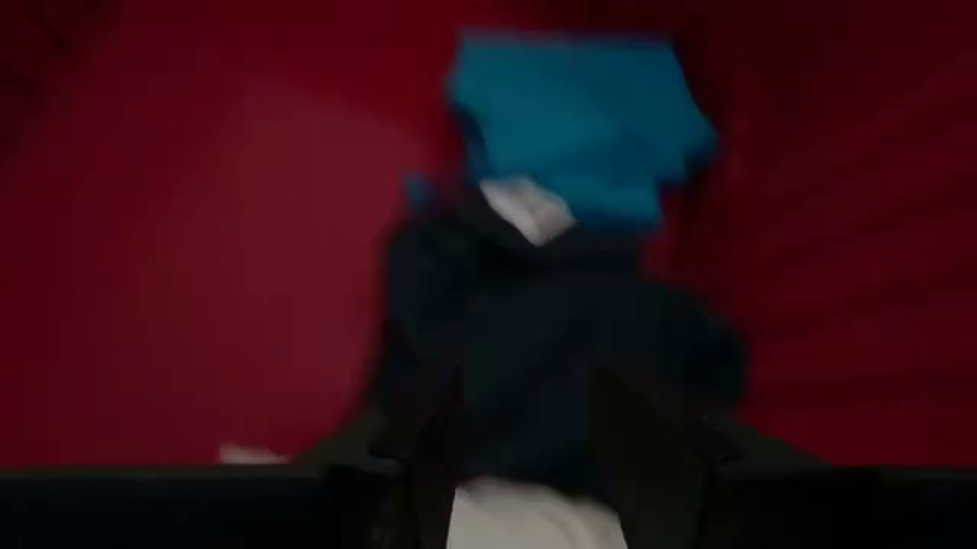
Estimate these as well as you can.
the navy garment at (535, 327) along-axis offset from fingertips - 12.9 cm
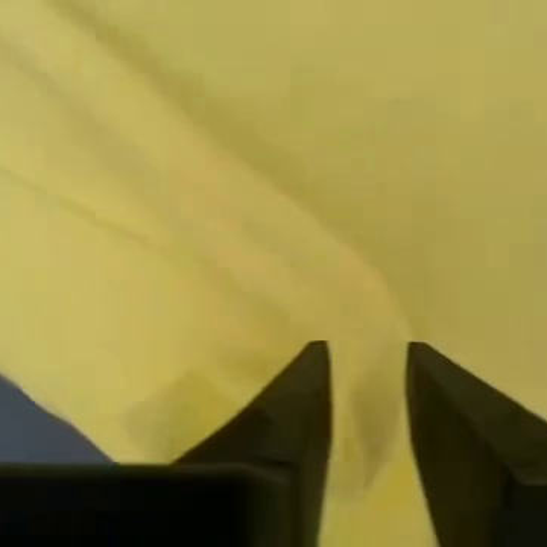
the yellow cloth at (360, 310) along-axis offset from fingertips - 4.8 cm
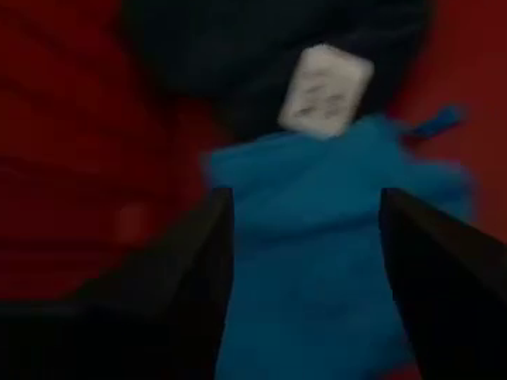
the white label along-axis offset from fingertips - 17.4 cm
